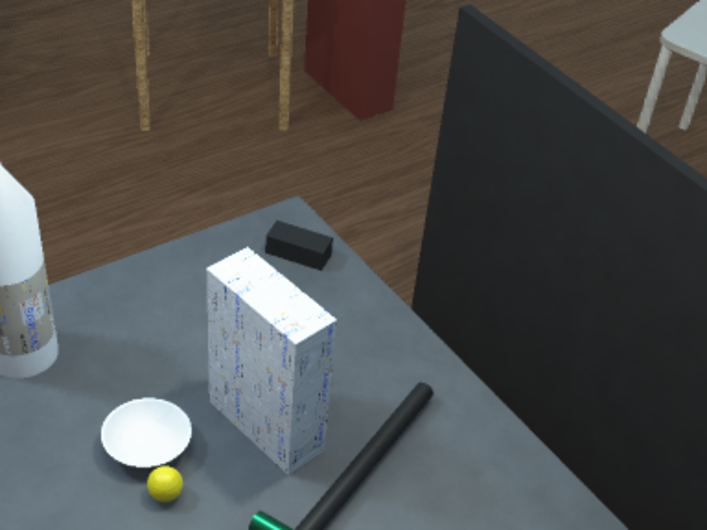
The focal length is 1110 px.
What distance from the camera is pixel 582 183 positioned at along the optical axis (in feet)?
5.13

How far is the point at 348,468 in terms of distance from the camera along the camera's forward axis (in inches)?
50.35

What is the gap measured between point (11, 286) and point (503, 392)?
0.93 metres

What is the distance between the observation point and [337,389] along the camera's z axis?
1402 millimetres

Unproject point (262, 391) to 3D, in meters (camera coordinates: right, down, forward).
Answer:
(-0.103, 0.142, 1.250)

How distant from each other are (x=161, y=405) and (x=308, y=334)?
269 mm

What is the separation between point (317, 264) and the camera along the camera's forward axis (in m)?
1.56

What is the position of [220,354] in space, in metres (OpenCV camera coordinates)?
(-0.155, 0.104, 1.290)

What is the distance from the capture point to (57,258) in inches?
106.32

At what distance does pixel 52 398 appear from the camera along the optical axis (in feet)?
4.44

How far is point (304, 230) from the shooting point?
1577mm

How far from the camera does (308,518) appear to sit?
122.1cm

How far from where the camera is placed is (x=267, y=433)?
128.6 centimetres

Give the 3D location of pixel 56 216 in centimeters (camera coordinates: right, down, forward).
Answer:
(-74.3, -12.0, 281.6)
